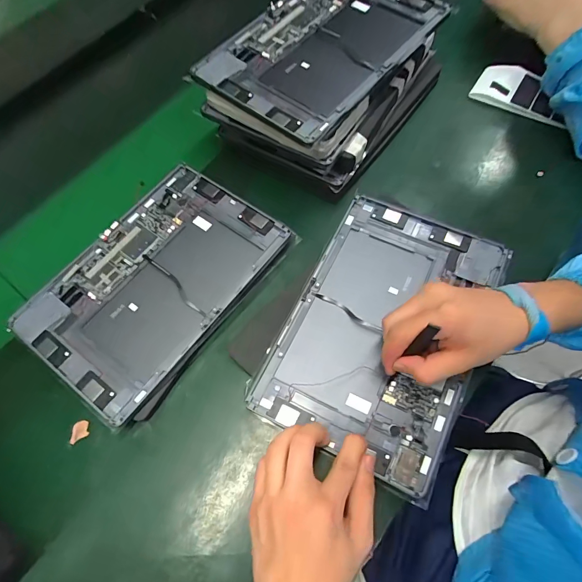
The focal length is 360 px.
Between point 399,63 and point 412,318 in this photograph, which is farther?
point 399,63

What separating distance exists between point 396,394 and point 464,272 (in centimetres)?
14.1

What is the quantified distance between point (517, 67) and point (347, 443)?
0.499 m

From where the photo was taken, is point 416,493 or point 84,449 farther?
point 84,449

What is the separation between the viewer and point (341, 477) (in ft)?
0.840

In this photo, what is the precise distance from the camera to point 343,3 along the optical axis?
430 millimetres

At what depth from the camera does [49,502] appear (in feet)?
0.971

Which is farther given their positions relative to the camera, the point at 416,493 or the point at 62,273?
the point at 62,273

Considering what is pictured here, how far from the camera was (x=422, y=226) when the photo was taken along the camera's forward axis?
15.14 inches

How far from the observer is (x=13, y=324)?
0.354m

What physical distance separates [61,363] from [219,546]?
220mm

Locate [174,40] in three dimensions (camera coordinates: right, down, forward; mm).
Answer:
(-203, -431, 660)

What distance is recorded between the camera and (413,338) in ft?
0.905

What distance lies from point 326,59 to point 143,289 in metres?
0.312

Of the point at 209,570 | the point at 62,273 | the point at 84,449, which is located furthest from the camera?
the point at 62,273

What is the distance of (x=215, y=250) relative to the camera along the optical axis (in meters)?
0.392

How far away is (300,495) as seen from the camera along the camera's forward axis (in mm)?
242

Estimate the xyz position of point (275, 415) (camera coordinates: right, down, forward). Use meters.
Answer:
(-0.014, 0.111, 0.311)

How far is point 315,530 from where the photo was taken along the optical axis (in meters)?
0.231

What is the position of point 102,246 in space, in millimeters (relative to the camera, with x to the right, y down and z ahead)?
(-205, -47, 396)

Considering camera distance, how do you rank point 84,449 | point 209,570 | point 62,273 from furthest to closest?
1. point 62,273
2. point 84,449
3. point 209,570

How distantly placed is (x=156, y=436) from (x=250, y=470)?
0.094 metres

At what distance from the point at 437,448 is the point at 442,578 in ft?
0.686
